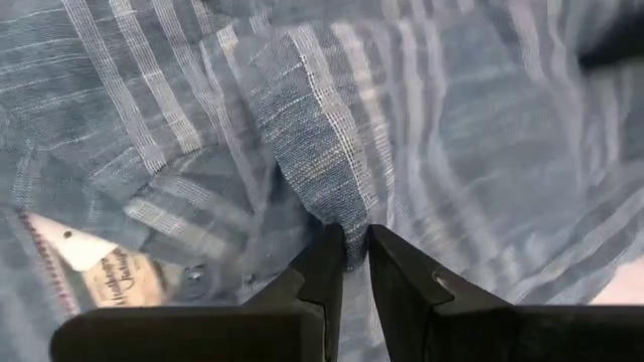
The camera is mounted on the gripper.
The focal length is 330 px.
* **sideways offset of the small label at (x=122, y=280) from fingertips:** 0.100 meters to the left
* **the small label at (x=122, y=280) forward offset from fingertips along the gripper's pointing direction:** 0.023 meters
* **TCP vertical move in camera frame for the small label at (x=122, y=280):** Down
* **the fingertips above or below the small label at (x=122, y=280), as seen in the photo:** Above
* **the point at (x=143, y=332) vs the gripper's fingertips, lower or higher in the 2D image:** Lower
